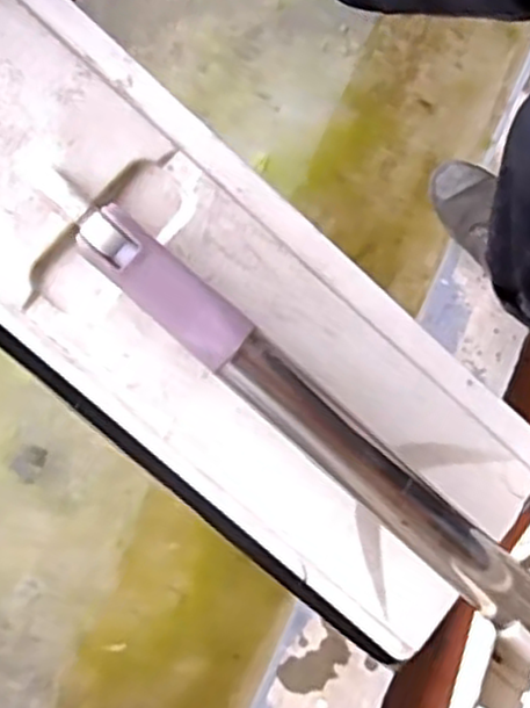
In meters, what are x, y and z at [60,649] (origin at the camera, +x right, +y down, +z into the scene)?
(-0.291, 0.420, 1.317)

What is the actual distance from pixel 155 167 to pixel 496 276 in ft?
2.418

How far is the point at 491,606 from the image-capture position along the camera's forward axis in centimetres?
33.7

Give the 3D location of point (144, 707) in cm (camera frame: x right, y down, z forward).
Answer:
(-16.9, 50.5, 131.9)

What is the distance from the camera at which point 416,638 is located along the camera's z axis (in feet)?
1.208

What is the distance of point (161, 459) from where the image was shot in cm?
34.9

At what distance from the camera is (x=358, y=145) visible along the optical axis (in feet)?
4.461

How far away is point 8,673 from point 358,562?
1.116 m

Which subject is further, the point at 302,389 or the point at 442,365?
the point at 442,365

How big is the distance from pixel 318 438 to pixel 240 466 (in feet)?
0.139

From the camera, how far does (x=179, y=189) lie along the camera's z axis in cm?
33.8

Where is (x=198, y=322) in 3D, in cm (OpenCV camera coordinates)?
(-2.4, -1.3, 31.5)

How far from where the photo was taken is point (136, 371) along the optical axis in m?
0.340

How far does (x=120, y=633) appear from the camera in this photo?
1.341 metres

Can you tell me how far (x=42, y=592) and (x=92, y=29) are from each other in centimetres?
114.9

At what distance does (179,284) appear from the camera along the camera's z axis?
12.35 inches

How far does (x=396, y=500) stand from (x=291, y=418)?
0.052 metres

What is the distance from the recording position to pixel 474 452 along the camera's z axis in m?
0.367

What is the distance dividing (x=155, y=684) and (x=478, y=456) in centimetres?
108.4
